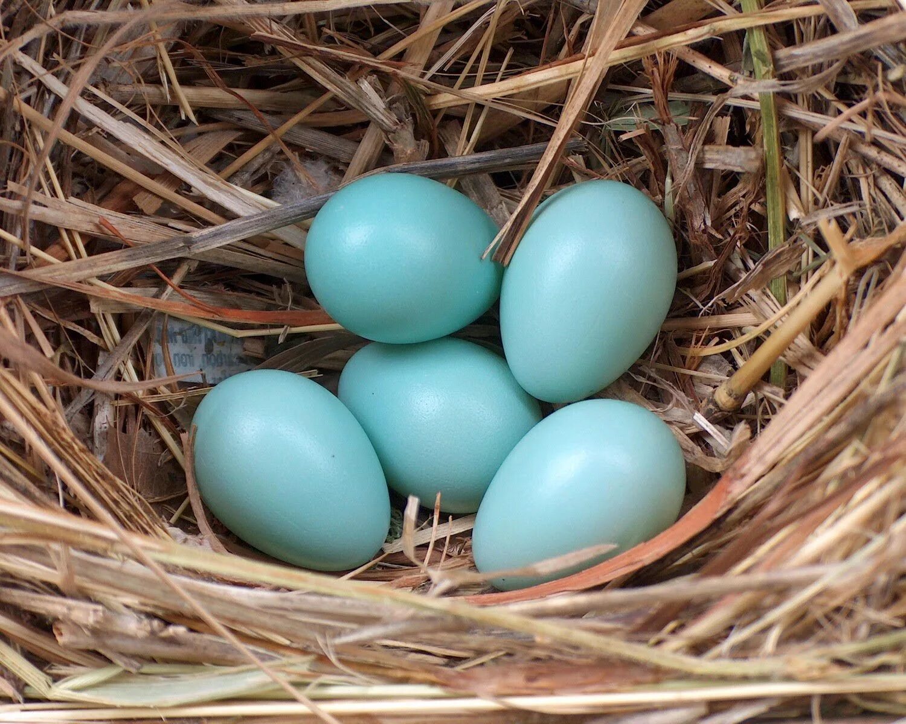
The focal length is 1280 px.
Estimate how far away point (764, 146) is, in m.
0.156
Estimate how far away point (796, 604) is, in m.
0.124
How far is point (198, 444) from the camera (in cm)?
16.3
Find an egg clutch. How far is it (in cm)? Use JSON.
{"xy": [458, 384], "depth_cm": 16.8}
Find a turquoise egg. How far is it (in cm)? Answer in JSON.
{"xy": [585, 289], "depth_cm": 15.8}
